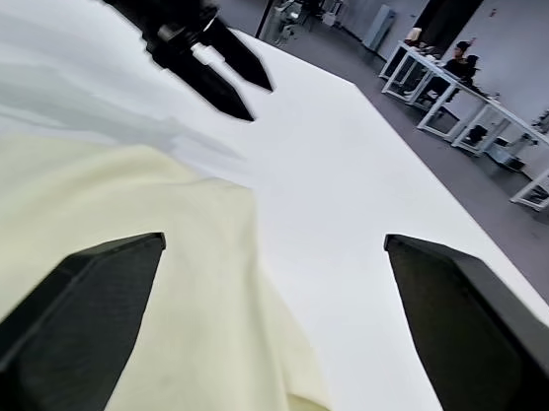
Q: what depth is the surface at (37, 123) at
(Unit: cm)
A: 23.4 centimetres
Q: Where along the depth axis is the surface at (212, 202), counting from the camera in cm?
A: 25.3 centimetres
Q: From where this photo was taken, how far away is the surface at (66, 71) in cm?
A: 30.5 centimetres
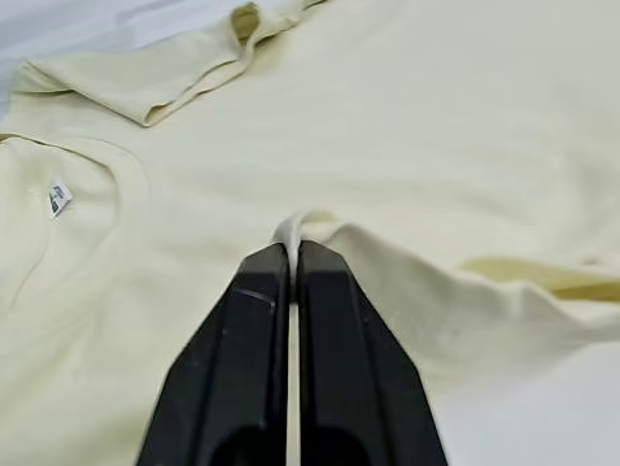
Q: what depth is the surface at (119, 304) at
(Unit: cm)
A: 16.3 centimetres
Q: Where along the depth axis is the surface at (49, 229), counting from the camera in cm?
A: 20.3 centimetres
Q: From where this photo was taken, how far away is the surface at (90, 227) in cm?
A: 20.1 centimetres
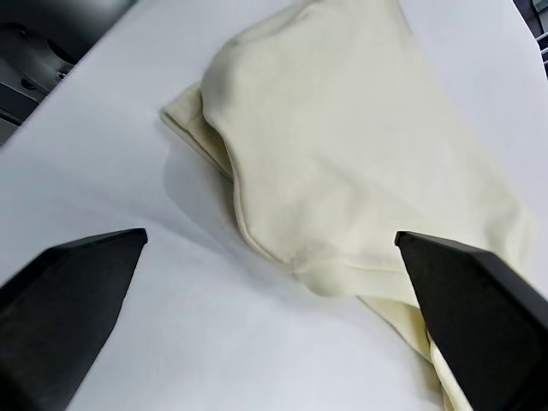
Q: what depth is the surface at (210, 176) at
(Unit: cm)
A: 13.8 centimetres
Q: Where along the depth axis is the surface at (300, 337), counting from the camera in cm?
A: 14.8 centimetres
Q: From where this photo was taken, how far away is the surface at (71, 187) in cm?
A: 11.0 centimetres
